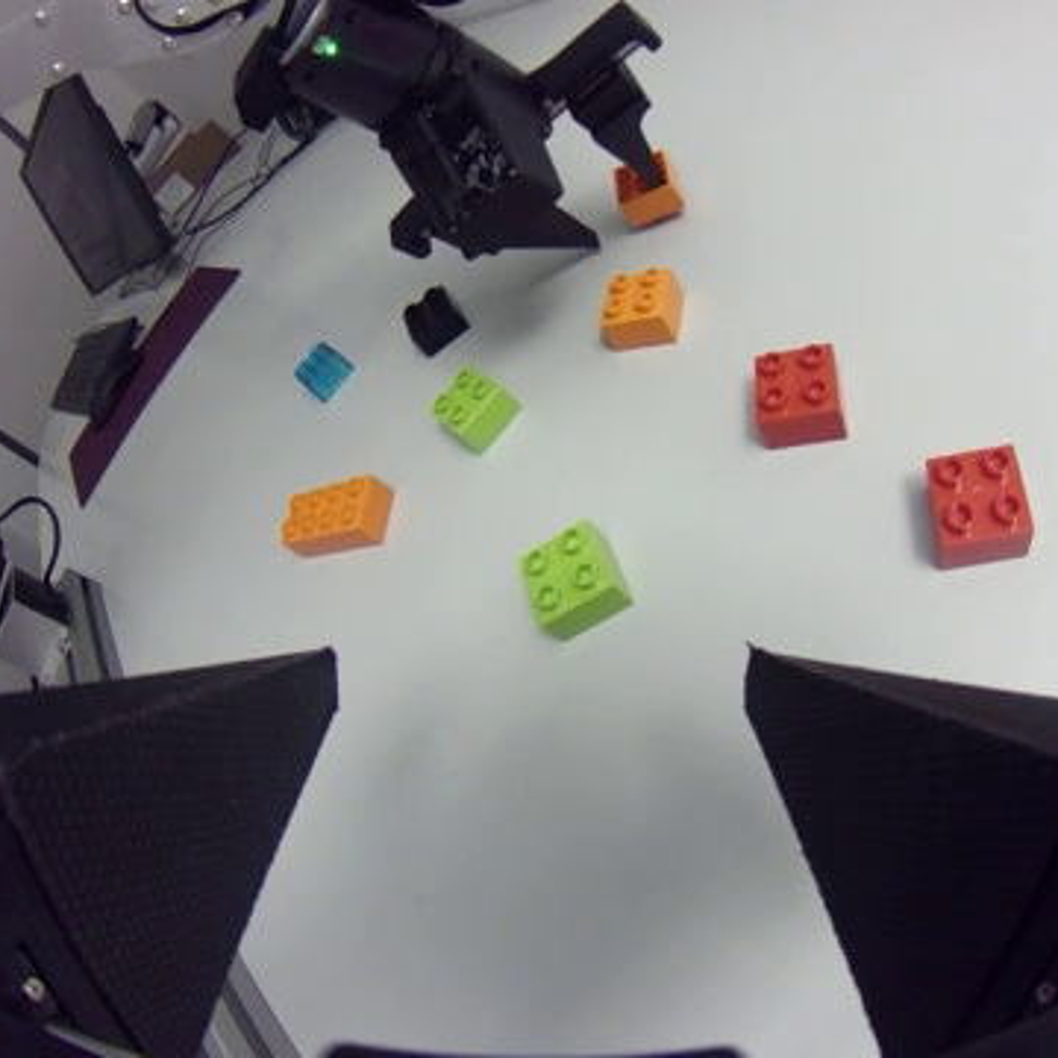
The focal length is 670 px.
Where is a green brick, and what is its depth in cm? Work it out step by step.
Location: (580, 598)
Opposite edges: (531, 602), (612, 561)
Size in the image = √((612 − 531)² + (602 − 561)²) = 91 px
True size ≈ 3.3 cm
Distance from the camera = focal length × true size / size in the image = 670 × 3.3 / 91 = 24.3 cm
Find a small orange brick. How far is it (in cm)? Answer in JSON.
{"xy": [336, 512], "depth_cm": 33.2}
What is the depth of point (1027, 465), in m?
0.186
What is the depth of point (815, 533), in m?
0.219
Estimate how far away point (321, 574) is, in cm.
34.6
